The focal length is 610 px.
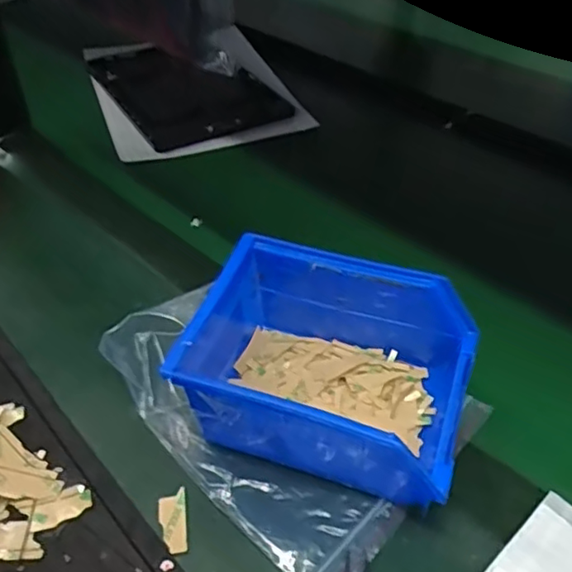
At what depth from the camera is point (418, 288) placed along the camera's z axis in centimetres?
32.7

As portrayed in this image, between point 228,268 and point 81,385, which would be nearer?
point 228,268

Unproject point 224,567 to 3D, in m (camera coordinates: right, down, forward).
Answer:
(-0.030, 0.136, 0.294)

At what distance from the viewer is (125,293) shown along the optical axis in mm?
437

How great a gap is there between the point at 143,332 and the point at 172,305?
25 millimetres

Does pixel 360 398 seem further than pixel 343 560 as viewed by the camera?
Yes

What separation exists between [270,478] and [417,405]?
92mm

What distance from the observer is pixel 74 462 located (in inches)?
12.90

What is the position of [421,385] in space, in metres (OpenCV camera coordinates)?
(0.080, 0.059, 0.358)

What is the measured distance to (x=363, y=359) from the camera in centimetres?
37.1

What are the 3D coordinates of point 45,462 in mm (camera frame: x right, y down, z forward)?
(-133, 98, 336)

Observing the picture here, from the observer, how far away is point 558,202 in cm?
56.1

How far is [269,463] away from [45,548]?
0.398ft

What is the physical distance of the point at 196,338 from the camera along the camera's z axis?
309 millimetres

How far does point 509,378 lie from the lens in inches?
14.97

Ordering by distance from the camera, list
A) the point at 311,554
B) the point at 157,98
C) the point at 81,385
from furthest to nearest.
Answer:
the point at 157,98
the point at 81,385
the point at 311,554

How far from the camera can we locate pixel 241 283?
1.142 ft

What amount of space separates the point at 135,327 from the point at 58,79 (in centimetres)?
50.1

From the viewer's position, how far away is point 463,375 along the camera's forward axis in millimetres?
331

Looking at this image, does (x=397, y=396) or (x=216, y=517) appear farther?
(x=397, y=396)

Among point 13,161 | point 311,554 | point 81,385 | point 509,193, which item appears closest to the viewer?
point 311,554

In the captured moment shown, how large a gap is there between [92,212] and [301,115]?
0.833 feet

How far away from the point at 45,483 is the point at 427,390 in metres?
0.218
